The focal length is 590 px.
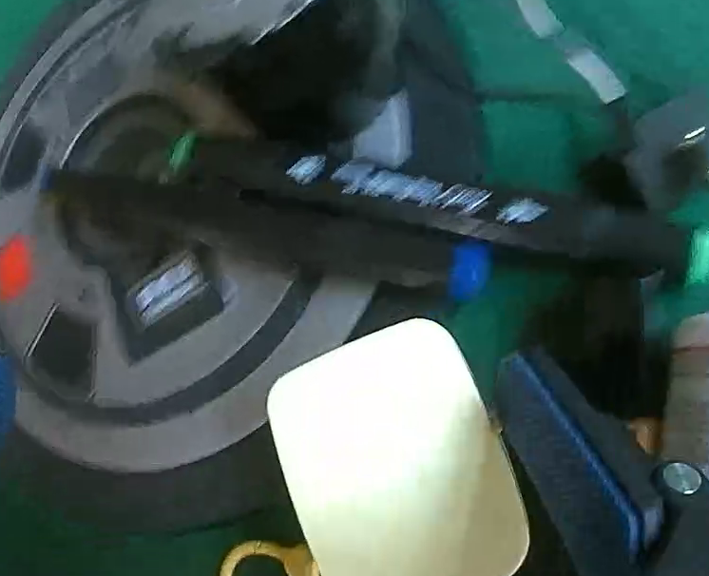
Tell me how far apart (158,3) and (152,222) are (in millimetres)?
62

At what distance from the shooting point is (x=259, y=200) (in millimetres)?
142

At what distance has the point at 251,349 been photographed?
0.15 m

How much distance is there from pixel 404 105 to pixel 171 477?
118mm

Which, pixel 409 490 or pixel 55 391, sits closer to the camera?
pixel 409 490

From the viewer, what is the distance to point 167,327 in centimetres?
16.0

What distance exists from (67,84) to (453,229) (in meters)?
0.17

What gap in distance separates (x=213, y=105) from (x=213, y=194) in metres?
0.04

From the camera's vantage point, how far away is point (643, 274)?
11.3 cm

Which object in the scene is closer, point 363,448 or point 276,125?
point 363,448

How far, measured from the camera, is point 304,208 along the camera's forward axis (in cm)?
13.7

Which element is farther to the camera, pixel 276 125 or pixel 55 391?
pixel 55 391

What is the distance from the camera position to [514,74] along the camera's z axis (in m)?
0.14

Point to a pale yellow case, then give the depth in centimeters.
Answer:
(400, 479), 11.0 centimeters

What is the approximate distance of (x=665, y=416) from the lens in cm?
10.4

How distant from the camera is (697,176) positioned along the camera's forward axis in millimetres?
109

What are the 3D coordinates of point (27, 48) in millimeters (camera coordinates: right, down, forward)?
(-147, -106, 218)

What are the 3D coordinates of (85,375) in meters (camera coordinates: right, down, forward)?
(-0.082, 0.030, 0.167)
